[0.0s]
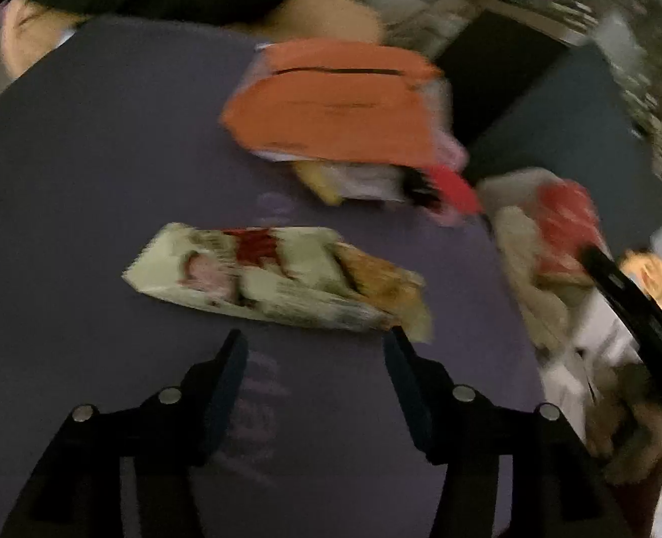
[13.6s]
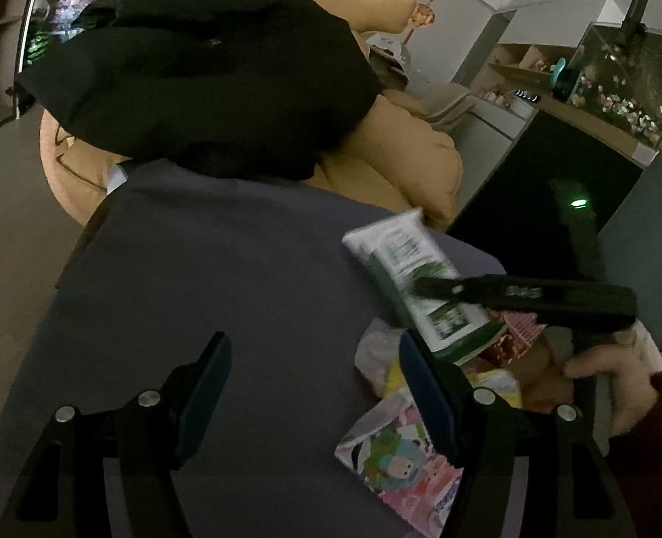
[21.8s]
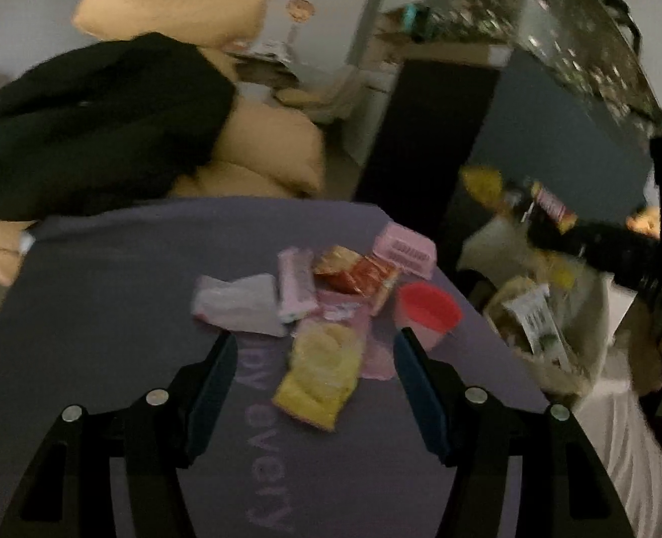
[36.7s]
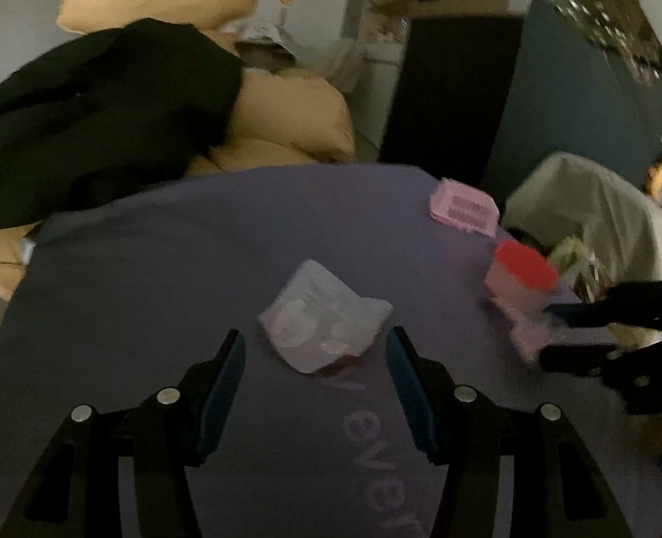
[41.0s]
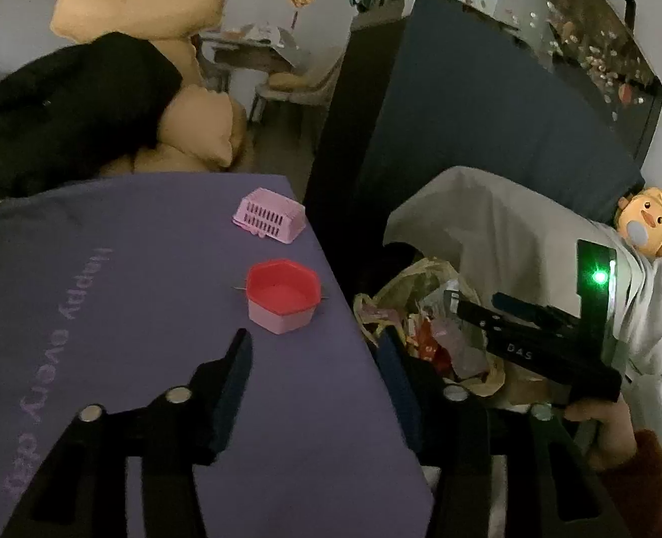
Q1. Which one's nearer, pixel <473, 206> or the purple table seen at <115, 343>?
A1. The purple table seen at <115, 343>

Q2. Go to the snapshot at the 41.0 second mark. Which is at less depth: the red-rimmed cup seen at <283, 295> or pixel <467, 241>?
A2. The red-rimmed cup seen at <283, 295>

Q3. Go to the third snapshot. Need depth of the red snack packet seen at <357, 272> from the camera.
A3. 12 inches

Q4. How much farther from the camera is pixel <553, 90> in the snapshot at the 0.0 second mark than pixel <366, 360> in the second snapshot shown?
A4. 6 inches

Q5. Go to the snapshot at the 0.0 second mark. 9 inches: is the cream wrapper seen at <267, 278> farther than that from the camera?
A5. Nope

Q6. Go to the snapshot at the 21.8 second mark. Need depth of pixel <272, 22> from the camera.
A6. 120 inches

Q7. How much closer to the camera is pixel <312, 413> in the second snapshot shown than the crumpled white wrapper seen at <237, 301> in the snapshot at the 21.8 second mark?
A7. 3 inches

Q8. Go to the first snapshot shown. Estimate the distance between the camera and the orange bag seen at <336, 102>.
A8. 7 inches

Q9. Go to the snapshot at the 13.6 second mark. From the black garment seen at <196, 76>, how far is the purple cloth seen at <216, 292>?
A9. 11 inches

